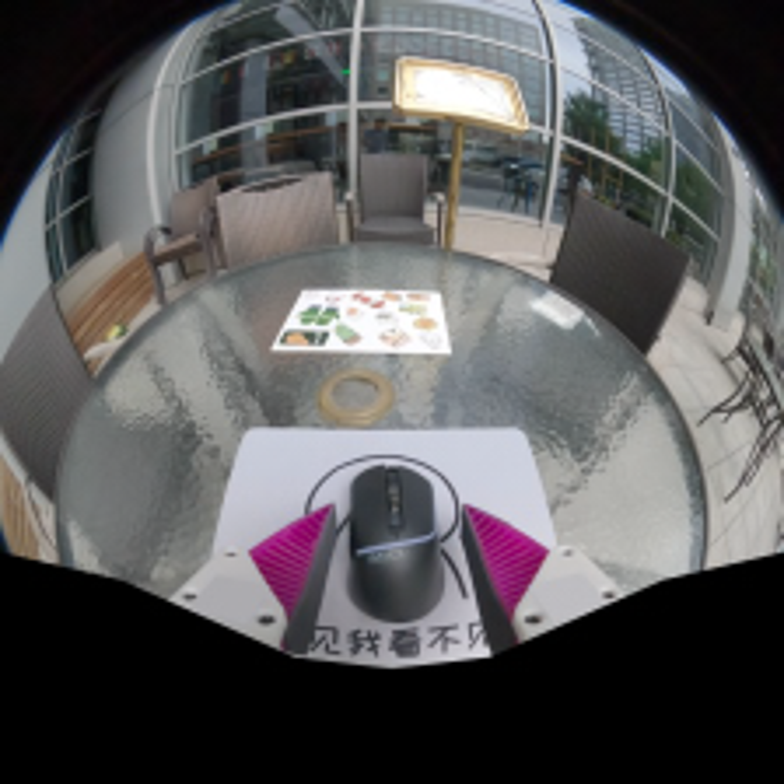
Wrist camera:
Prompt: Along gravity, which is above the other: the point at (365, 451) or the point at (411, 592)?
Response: The point at (411, 592)

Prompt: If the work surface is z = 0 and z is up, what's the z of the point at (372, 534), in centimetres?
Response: 3.9cm

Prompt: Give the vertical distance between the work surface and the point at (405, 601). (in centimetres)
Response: 3.2cm

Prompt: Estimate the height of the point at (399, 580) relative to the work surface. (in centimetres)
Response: 4.0cm

